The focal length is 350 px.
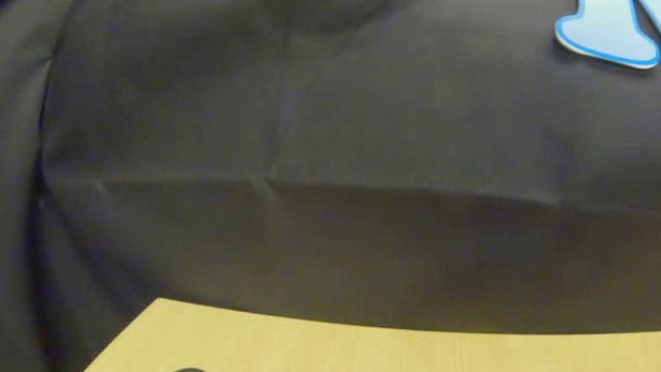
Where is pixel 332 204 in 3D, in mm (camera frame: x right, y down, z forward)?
(2, 22, 364)

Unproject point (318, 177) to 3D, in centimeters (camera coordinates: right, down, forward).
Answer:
(-1.3, -1.1, 36.2)

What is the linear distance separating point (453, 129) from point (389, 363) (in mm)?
285

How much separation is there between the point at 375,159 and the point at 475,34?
17.4 centimetres

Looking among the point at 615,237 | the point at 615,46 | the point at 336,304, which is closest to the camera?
the point at 615,46

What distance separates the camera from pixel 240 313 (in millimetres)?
424

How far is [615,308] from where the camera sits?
0.293 meters

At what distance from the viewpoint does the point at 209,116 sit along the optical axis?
15.61 inches

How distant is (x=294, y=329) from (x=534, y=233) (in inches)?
12.18

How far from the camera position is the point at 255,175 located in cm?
38.9

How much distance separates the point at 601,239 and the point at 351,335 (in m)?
0.321

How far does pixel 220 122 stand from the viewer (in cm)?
39.2

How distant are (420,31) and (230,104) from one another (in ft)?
0.727

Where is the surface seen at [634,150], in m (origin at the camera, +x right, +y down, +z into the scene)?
(0.300, -0.066, 0.248)

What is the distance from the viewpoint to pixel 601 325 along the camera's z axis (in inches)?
12.01

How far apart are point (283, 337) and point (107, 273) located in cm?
44.9

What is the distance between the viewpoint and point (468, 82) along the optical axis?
29.4 cm

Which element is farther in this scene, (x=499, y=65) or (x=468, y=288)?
(x=468, y=288)

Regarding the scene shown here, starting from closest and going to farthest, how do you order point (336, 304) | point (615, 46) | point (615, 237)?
1. point (615, 46)
2. point (615, 237)
3. point (336, 304)

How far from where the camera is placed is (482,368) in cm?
29.2

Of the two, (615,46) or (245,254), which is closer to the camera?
(615,46)

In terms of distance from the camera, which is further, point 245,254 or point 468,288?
point 245,254

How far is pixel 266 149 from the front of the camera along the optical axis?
37.7 cm
